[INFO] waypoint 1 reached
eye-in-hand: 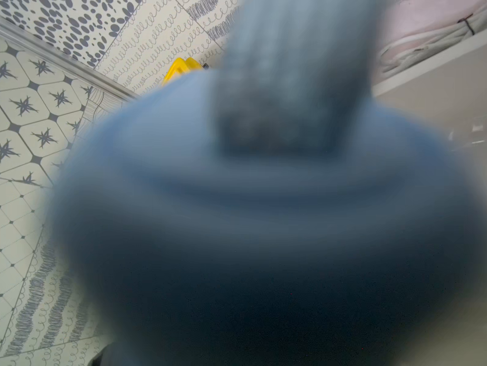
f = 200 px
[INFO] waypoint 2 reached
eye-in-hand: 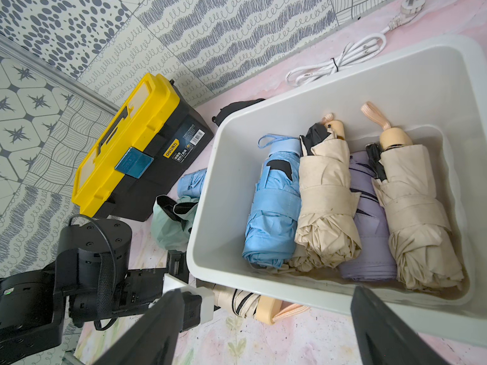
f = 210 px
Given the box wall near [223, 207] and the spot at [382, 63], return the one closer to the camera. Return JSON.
{"value": "spot at [382, 63]"}
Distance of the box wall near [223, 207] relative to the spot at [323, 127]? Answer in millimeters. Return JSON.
{"value_mm": 169}
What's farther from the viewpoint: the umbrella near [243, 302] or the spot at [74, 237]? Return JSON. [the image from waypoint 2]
{"value": "umbrella near [243, 302]"}
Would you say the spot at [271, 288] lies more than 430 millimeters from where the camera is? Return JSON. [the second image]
{"value": false}
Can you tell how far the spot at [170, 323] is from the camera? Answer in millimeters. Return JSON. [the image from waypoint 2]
{"value_mm": 89}
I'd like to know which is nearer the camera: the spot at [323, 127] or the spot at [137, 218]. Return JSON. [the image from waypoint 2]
{"value": "spot at [323, 127]"}
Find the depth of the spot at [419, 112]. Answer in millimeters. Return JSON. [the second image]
{"value_mm": 222}
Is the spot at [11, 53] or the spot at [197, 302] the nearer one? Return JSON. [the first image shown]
{"value": "spot at [197, 302]"}
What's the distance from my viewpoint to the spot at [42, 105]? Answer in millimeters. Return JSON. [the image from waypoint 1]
{"value_mm": 548}
